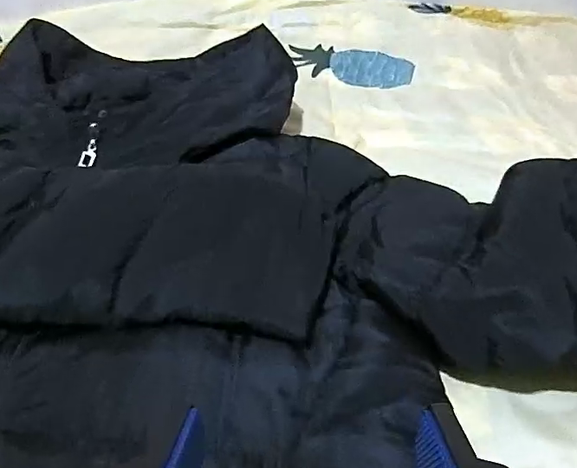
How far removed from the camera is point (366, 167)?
1.312 feet

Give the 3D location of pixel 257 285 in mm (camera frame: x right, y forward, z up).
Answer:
(-17, 294, -29)

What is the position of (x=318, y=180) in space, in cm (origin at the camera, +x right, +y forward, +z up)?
(2.1, 37.9, 3.8)

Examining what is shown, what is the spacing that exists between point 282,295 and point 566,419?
175mm

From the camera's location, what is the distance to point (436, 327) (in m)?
0.27

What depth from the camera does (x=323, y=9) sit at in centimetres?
76.2

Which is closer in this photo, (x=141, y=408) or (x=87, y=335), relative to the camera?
(x=141, y=408)

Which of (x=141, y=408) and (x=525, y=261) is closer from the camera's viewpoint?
(x=141, y=408)

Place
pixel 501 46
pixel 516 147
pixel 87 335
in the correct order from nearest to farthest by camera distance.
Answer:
pixel 87 335
pixel 516 147
pixel 501 46

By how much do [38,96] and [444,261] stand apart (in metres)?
0.37

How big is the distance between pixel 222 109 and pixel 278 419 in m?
0.27

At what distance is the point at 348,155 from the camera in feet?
1.33

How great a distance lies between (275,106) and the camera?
428 millimetres

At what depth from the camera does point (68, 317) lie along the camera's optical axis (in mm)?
275

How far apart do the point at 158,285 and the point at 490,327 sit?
0.18m

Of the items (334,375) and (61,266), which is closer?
(334,375)

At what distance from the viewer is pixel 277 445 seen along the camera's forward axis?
8.64 inches

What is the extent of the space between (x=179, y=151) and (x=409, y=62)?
1.234 feet

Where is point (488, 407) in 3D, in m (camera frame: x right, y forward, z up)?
(0.109, 0.266, -0.093)

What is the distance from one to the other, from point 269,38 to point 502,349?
35.5 centimetres

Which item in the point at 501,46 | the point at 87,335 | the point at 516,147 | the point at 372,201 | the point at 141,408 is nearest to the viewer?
the point at 141,408

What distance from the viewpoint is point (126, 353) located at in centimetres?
25.9

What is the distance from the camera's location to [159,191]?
0.34 meters
